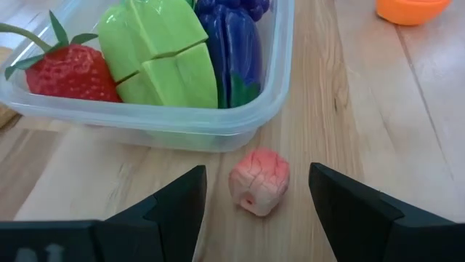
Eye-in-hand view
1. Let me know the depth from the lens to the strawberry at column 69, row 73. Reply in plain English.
The strawberry at column 69, row 73 has a depth from the camera of 9.5 cm.
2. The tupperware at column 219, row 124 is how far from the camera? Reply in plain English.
The camera sees the tupperware at column 219, row 124 at a depth of 8.2 cm.
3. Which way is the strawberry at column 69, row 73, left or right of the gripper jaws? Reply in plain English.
Relative to the end effector, the strawberry at column 69, row 73 falls on the left.
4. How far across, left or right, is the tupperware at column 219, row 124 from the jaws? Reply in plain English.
The side-to-side move that centers the gripper on the tupperware at column 219, row 124 is 1.6 cm to the left.
